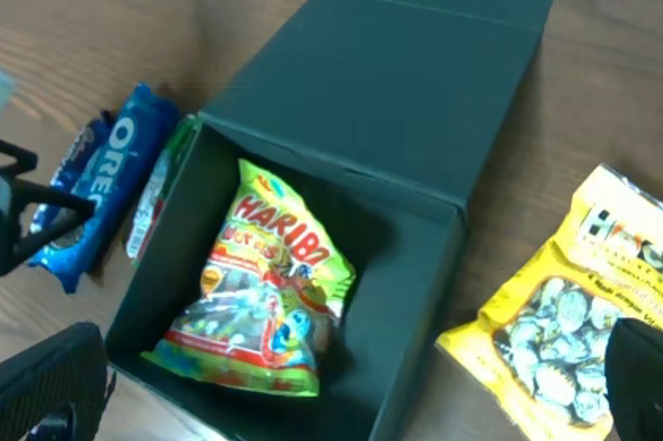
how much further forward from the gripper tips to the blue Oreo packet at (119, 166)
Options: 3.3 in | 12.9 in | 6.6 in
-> 12.9 in
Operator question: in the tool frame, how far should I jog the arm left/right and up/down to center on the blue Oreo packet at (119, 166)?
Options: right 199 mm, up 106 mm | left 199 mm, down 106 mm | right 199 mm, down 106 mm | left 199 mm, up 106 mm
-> left 199 mm, down 106 mm
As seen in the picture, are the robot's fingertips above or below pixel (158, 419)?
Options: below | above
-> above
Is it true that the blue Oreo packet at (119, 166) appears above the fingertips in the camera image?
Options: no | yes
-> yes
